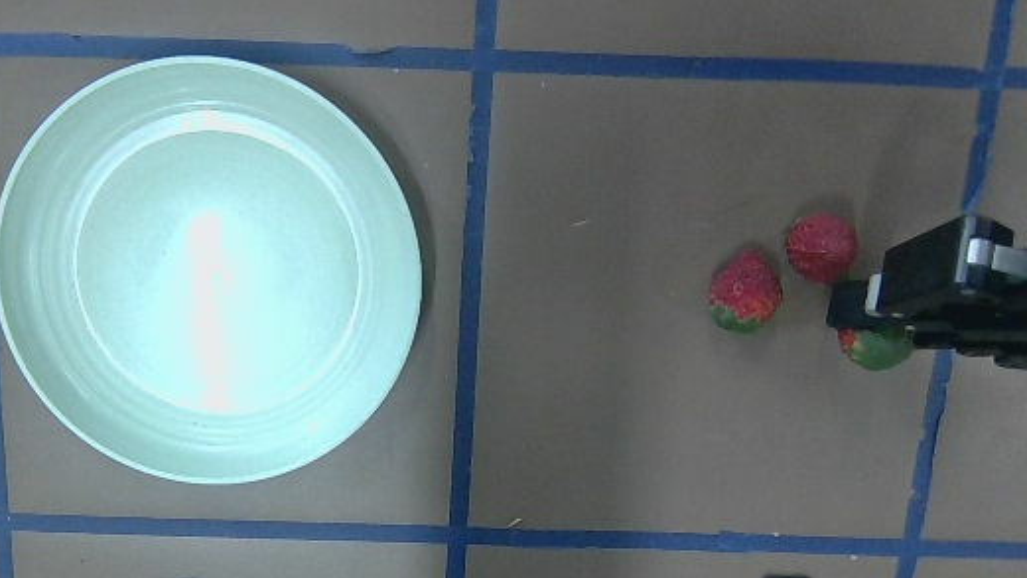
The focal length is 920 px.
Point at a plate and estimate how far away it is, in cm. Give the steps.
Pixel: (209, 271)
Opposite edges: (206, 58), (206, 482)
Size in the image = 482 − 58 = 424 px
Actual size ≈ 19.6 cm
Distance = focal length × actual size ÷ size in the image = 920 × 19.6 ÷ 424 = 42.5 cm
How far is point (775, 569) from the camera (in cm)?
48.5
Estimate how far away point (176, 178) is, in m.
0.431
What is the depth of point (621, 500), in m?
0.476
